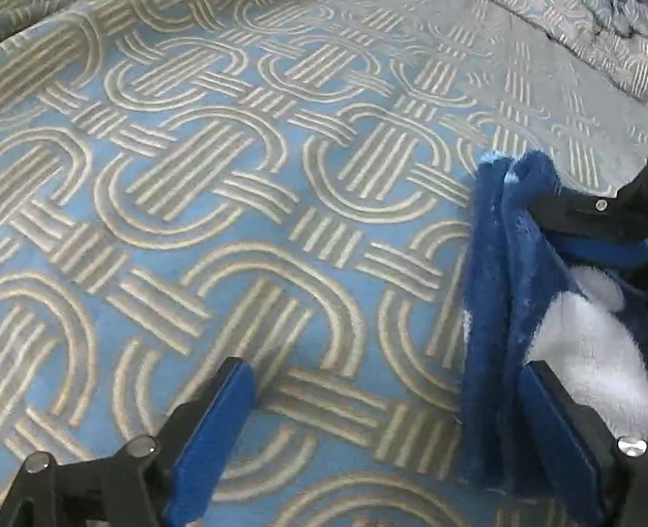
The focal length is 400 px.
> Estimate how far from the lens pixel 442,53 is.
Pixel 442,53 sits about 29.0 centimeters away.
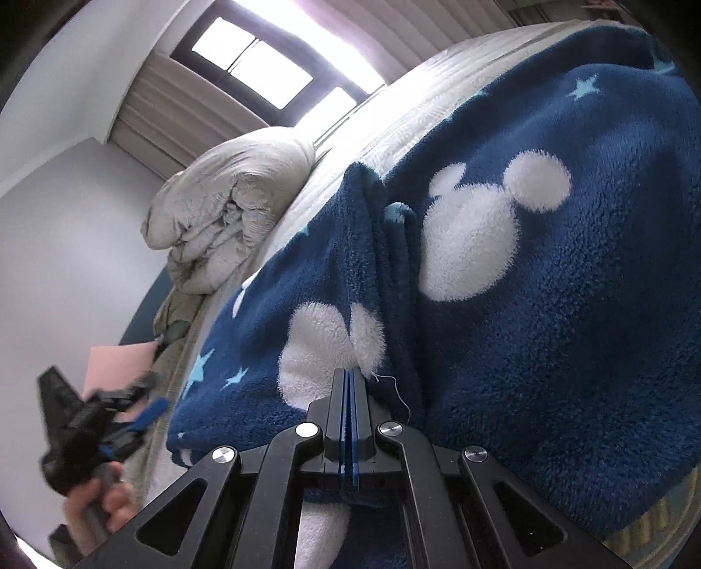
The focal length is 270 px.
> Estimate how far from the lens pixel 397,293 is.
Pixel 397,293 sits about 11.7 centimeters away.
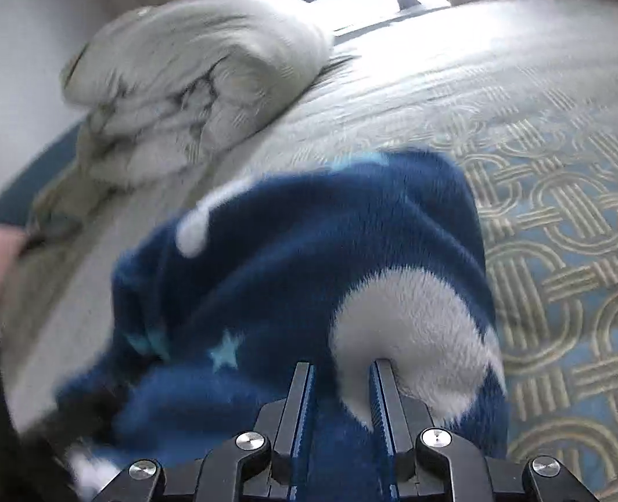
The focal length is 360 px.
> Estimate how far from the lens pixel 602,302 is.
Pixel 602,302 sits about 13.8 centimeters away.
